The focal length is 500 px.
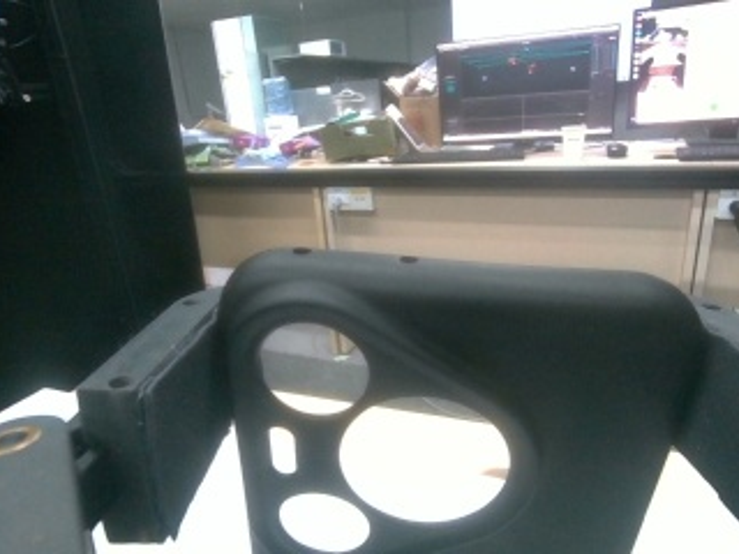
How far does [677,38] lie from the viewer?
4.867ft

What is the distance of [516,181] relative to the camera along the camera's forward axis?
4.018ft

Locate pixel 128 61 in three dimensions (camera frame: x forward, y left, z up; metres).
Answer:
(1.309, 0.615, 0.552)

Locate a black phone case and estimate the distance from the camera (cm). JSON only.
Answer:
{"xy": [550, 335], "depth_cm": 7.8}

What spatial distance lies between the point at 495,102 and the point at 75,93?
1279 mm

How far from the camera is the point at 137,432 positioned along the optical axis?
7.0cm

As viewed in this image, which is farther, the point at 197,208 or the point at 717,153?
the point at 197,208

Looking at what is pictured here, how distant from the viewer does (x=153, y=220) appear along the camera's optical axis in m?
1.46

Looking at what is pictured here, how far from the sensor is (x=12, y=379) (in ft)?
4.48

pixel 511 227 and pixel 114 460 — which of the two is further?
pixel 511 227

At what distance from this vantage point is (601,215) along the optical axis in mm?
1455

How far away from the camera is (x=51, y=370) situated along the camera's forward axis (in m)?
1.47

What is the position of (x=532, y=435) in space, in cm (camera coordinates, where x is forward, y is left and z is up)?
(8.3, -2.7, -2.7)

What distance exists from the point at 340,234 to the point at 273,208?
10.62 inches

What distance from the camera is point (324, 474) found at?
90 millimetres

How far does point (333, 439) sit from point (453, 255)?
1.62 meters

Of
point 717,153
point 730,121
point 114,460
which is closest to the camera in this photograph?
point 114,460

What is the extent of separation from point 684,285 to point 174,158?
59.17 inches
